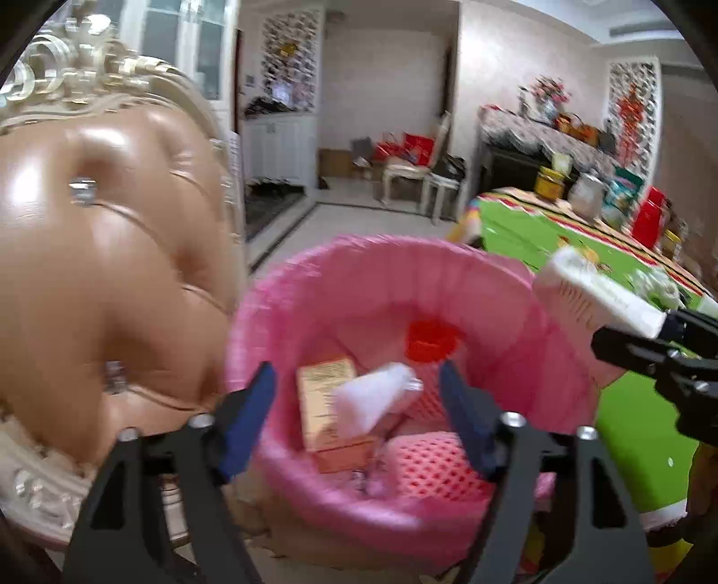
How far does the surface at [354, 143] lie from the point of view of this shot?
About 3.6 meters
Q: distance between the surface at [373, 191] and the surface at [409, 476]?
About 3.4 meters
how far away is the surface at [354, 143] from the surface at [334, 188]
About 0.9 meters
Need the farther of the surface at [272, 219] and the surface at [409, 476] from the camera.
The surface at [272, 219]
